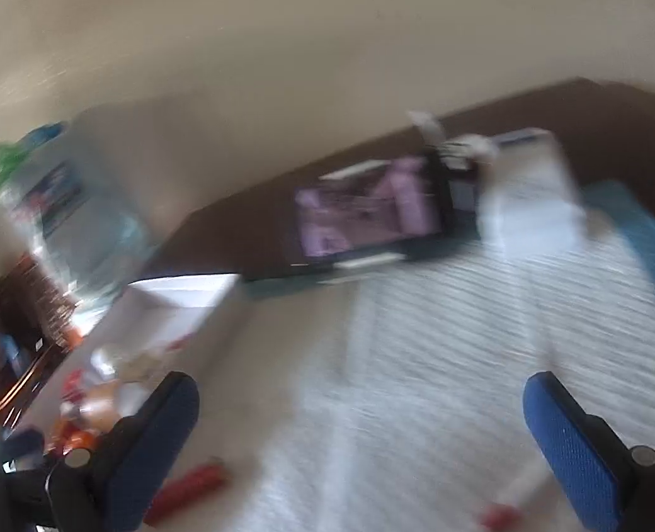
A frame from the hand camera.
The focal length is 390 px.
How far is the surface at 481,442 from where the picture was taken, in m? Format: JSON
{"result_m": 0.167}
Guess how far the surface at 46,220 is from the lens. I need it in m. Format: JSON
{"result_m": 0.704}
Work out how far the surface at 49,308 is from the camera's viewpoint. I need it in m. Format: JSON
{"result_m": 1.226}
What depth does the camera see the surface at 631,79 at, in m? Format: JSON
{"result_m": 0.473}
Estimate the real-world distance between the surface at 225,340 and the surface at 481,442. I need it in m. Format: JSON
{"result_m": 0.248}
More than 0.3 m between the camera and the surface at 291,70? Format: JSON
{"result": true}
If I'm looking through this camera, how far away is the surface at 312,33, in m? Format: JSON
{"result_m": 0.590}
